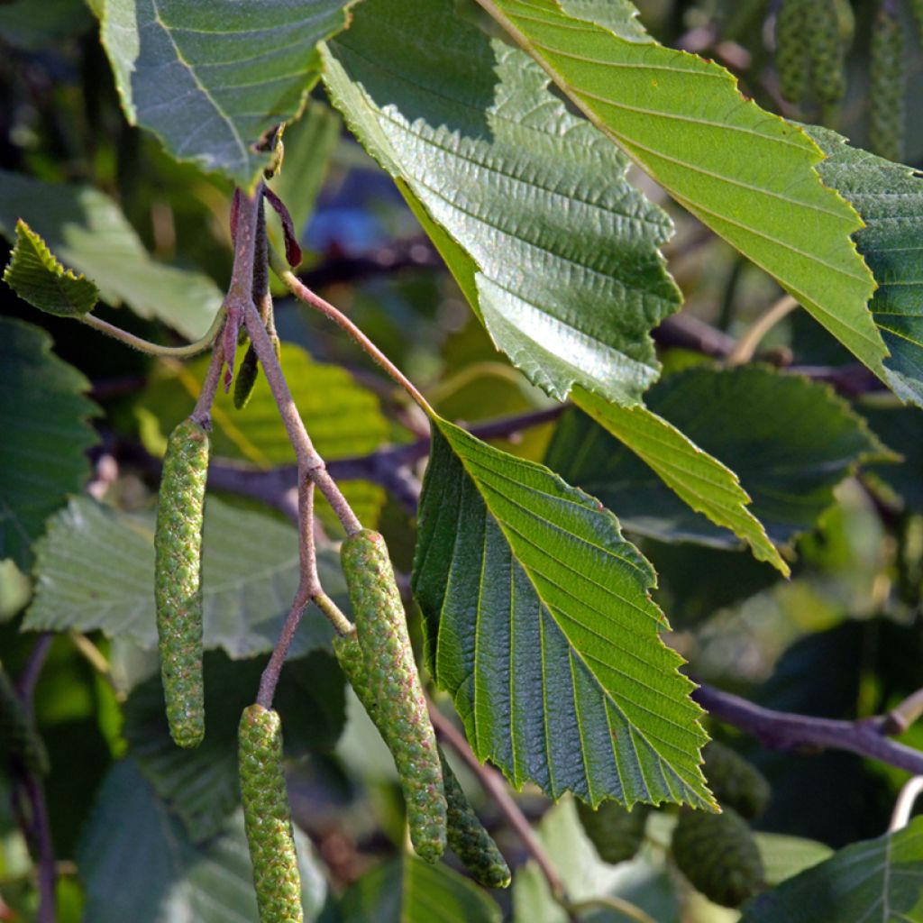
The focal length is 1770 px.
I'd like the distance from the camera to the leaf with toothed margin @ column 551, row 633.
6.8 in
